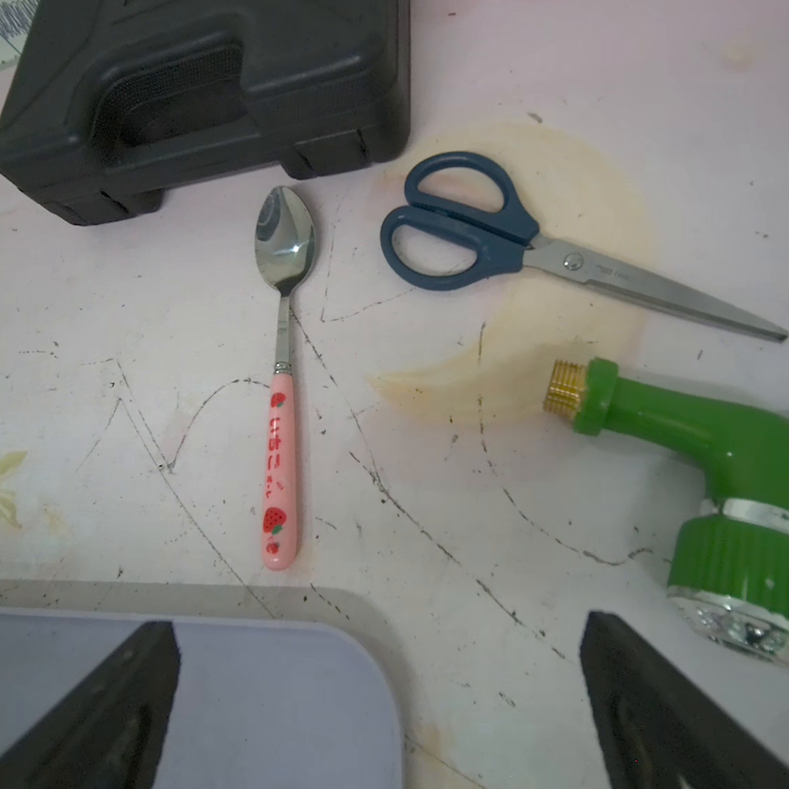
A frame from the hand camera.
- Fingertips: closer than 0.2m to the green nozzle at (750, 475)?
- yes
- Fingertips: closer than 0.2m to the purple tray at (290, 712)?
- yes
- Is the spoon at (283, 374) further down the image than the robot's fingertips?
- no
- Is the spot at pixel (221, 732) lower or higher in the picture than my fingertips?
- lower
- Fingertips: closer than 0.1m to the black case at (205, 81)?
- no
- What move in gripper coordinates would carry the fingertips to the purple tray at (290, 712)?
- left: 0.034m / down: 0.102m / forward: 0.046m
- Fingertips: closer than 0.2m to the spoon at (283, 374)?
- yes
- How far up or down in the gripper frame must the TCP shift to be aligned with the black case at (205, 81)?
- up: 0.111m
